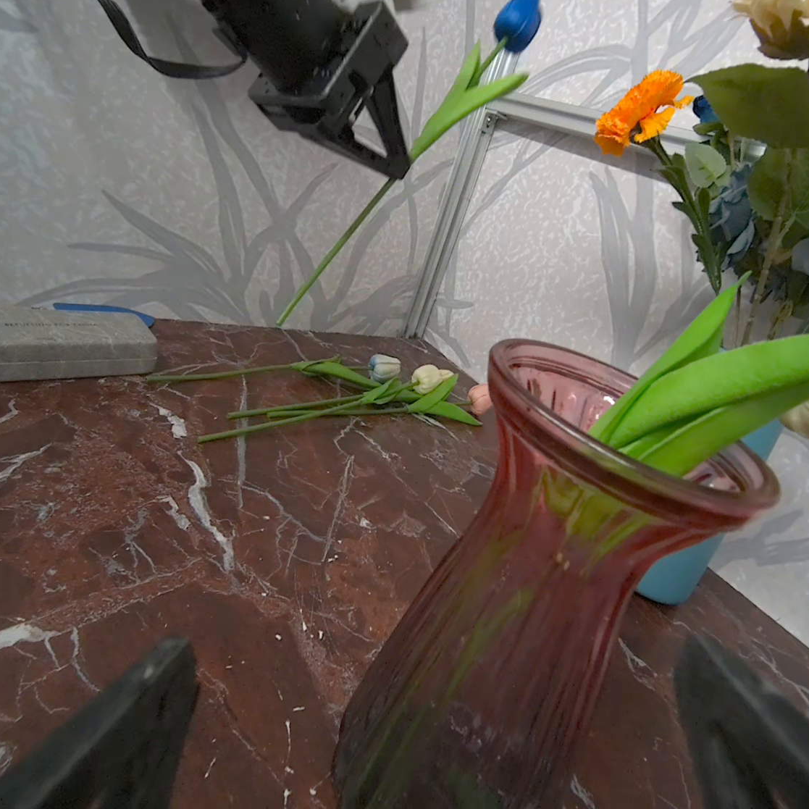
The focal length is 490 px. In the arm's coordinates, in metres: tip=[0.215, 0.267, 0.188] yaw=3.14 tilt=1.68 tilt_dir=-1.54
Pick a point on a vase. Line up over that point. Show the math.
Vase: pixel (543, 542)
Spot straight below the gripper: below the picture
Gap right in the picture ≈ 0.044 m
Gap up in the picture ≈ 0.059 m
Picture right, in the arm's axes = (cos(yaw), sin(yaw)) = (cos(3.14), sin(3.14)) = (-1.000, 0.002)
Picture up, in the arm's axes = (-sin(yaw), cos(yaw)) = (-0.002, -1.000)
Move = gap right × picture right + gap up × picture up = 0.044 × (-1.000, 0.002) + 0.059 × (-0.002, -1.000) = (-0.044, -0.059) m
Target = tip + move = (0.215, 0.267) + (-0.044, -0.059) = (0.171, 0.208) m
Length of the move = √((-0.044)² + (-0.059)²) = 0.074 m
Already lined up (within 0.02 m)? 0.074 ≥ 0.02, so no
